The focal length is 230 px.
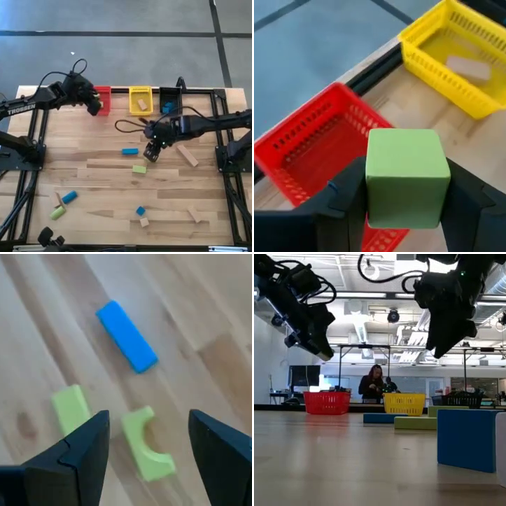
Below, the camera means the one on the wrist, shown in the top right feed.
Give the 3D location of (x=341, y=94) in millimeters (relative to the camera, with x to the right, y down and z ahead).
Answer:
(-42, -35, 247)

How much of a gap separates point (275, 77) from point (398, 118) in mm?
1150

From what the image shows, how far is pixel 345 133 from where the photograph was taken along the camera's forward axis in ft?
0.91

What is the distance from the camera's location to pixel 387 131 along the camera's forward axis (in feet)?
0.33

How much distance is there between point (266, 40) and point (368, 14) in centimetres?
65.9

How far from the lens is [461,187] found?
74mm

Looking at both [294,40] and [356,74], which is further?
[294,40]

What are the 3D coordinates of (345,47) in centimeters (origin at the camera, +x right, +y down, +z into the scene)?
(-20.4, -47.3, 136.6)

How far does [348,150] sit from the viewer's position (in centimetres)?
26.8

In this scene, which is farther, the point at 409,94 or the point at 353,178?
the point at 409,94

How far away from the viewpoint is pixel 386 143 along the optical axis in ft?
0.31

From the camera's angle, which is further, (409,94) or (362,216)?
(409,94)

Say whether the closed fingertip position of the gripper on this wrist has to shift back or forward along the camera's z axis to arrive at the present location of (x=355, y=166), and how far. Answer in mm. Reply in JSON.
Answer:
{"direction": "back", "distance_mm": 19}

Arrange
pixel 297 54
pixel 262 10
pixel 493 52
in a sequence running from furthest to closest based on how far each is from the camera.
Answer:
pixel 262 10 > pixel 297 54 > pixel 493 52

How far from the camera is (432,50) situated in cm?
34.1

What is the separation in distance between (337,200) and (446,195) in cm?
4.2

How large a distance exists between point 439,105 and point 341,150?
14.2 cm

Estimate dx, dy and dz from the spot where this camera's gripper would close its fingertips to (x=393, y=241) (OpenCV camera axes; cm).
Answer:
(0.1, 7.7, 7.9)

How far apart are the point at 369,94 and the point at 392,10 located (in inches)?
55.99

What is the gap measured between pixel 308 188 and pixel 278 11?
160.0 cm

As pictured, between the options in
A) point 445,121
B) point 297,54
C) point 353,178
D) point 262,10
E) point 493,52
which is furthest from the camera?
point 262,10

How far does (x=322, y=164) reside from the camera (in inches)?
10.21

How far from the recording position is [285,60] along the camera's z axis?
1.30 meters

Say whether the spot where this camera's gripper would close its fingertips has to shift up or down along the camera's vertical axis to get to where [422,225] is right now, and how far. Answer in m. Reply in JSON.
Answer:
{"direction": "down", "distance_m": 0.021}

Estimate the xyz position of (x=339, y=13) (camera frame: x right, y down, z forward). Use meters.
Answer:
(-0.266, -0.742, 1.496)

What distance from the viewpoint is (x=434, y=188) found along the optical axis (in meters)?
0.08

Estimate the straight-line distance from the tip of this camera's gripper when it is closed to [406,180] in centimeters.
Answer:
2.9
